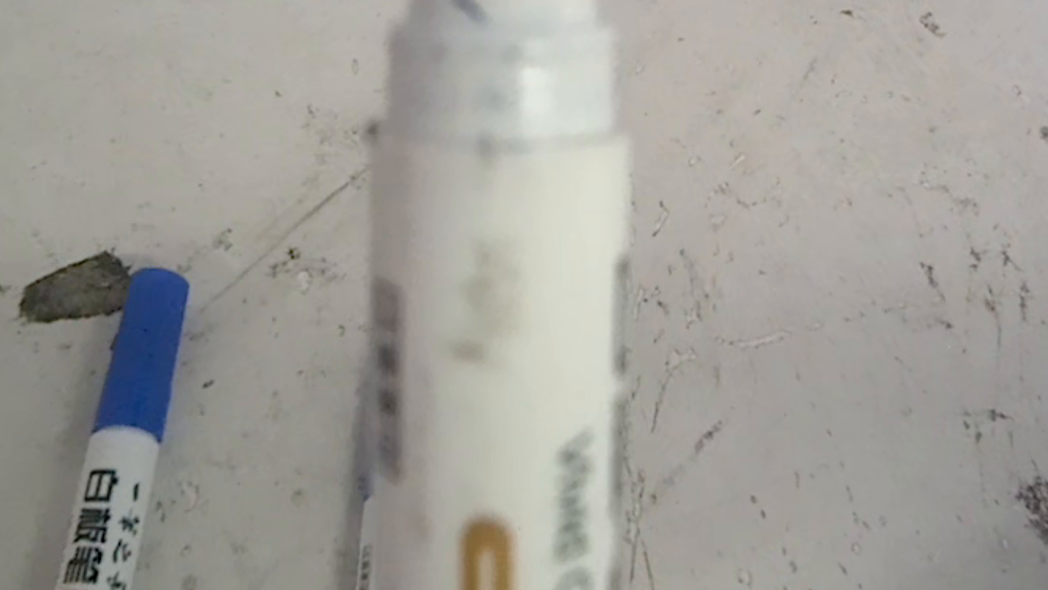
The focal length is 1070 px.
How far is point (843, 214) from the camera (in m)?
0.328
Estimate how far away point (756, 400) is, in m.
0.282
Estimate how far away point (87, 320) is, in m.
0.234
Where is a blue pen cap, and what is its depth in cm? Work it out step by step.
Location: (139, 385)
Edge pixels: (129, 426), (159, 269)
Apparent span = √((159 − 129)² + (426 − 269)²) = 160 px
Physical span ≈ 3.2 cm
Distance from the camera = focal length × physical span / apparent span = 1070 × 3.2 / 160 = 21.4 cm
